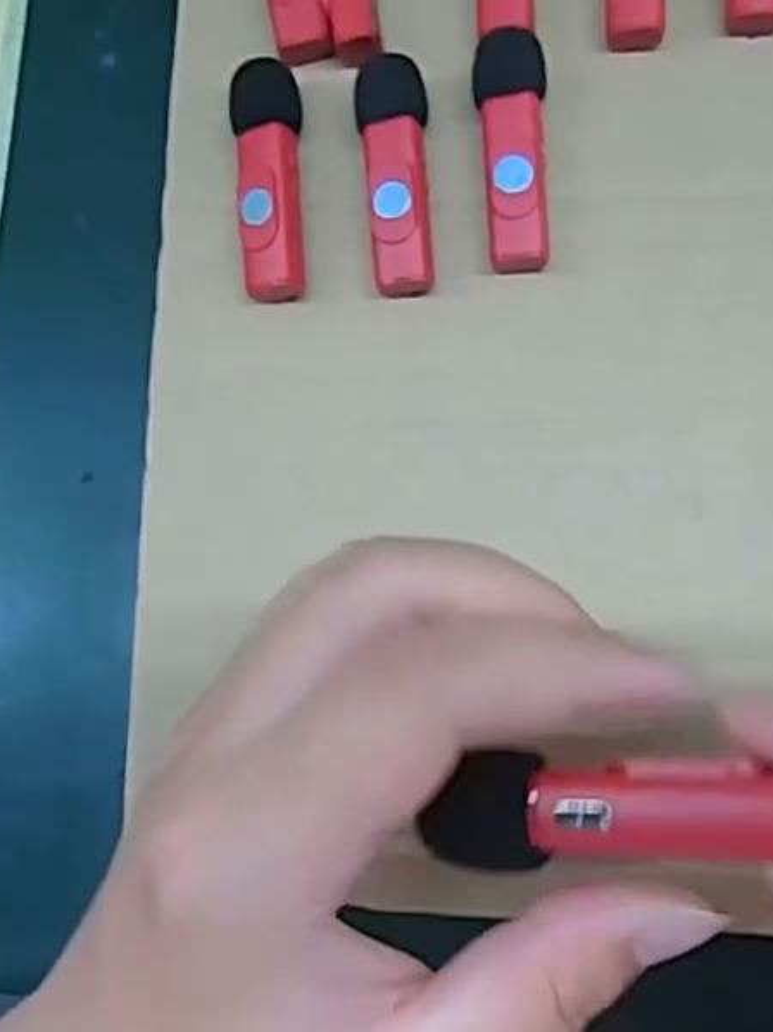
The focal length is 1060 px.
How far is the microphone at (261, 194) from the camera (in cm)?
29.1
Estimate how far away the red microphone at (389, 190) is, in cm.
28.7
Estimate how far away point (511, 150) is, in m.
0.277
